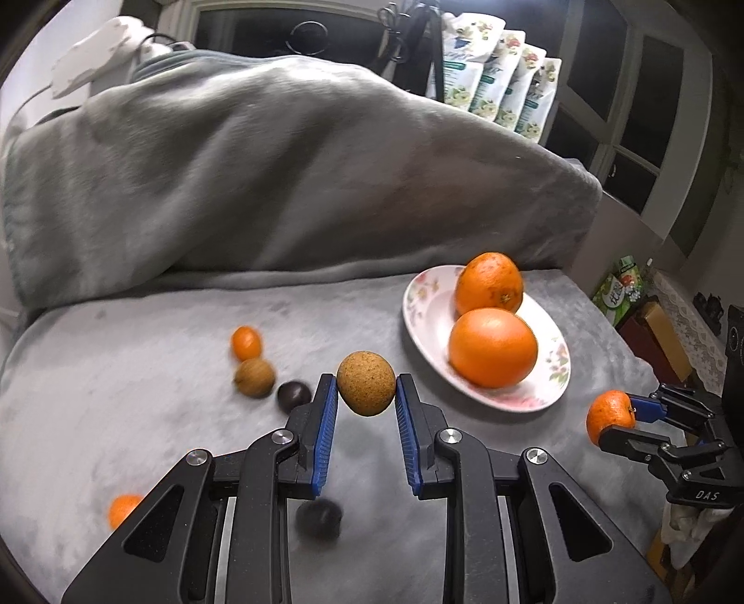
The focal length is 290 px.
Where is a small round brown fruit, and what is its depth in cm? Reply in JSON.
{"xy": [365, 378], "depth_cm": 11.1}
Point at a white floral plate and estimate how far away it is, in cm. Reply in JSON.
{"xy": [430, 313], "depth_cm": 26.5}
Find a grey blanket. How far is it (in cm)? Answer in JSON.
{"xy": [288, 168], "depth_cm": 21.0}
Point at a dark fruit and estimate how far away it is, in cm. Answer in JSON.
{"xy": [316, 519], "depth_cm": 13.1}
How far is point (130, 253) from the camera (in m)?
0.183
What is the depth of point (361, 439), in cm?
17.6
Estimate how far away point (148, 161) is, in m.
0.148
